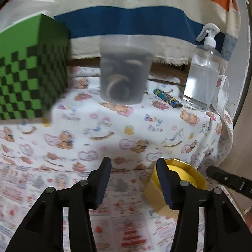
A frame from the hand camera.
What's the depth of point (83, 83) in this frame? No need to be exact.
Answer:
approximately 0.23 m
distance camera point (213, 69)
No need to be exact.
Answer:
approximately 0.18 m
Can you tell how far the table @ (98, 124) is from the camera? No need to be exact.
Answer:
approximately 0.17 m
what depth is point (135, 50) at
No need to be exact.
Answer:
approximately 0.14 m
